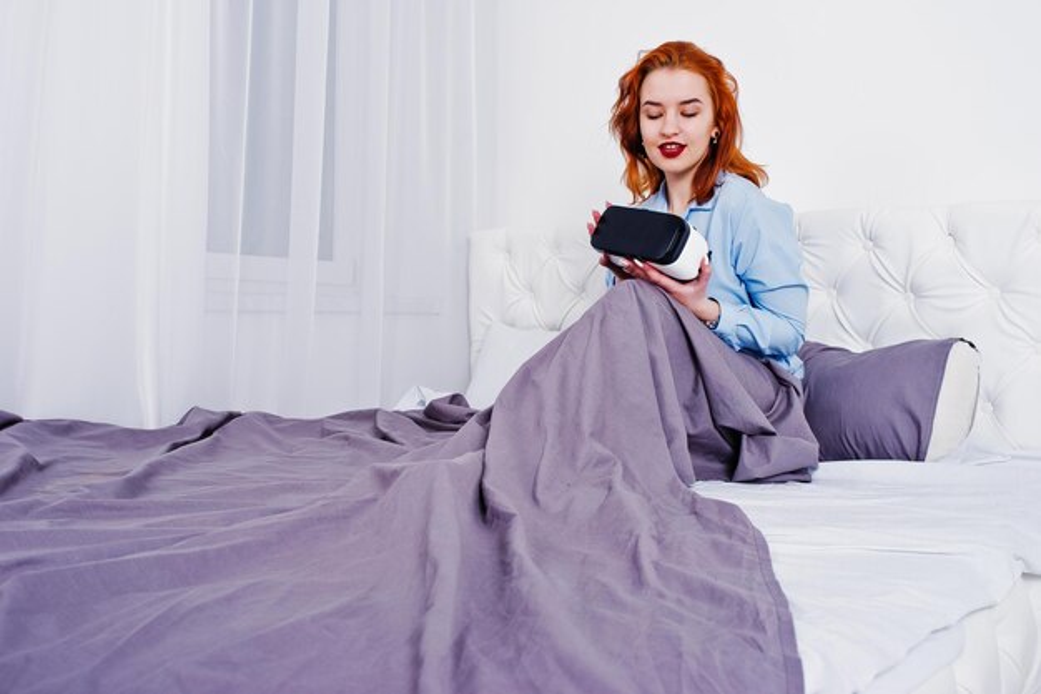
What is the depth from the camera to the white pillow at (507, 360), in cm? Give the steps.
Opposite edges: (541, 329), (469, 405)
Actual size across the line of sight ≈ 25.8 cm
Size in pixels = sqrt((541 - 469)^2 + (405 - 329)^2) = 105 px
Focal length ≈ 930 px
Distance = focal length * actual size / size in pixels = 930 * 25.8 / 105 = 228.5 cm
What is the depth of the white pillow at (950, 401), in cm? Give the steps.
Opposite edges: (966, 341), (941, 459)
Actual size across the line of sight ≈ 19.6 cm
Size in pixels = sqrt((966 - 941)^2 + (459 - 341)^2) = 121 px
Distance = focal length * actual size / size in pixels = 930 * 19.6 / 121 = 150.6 cm
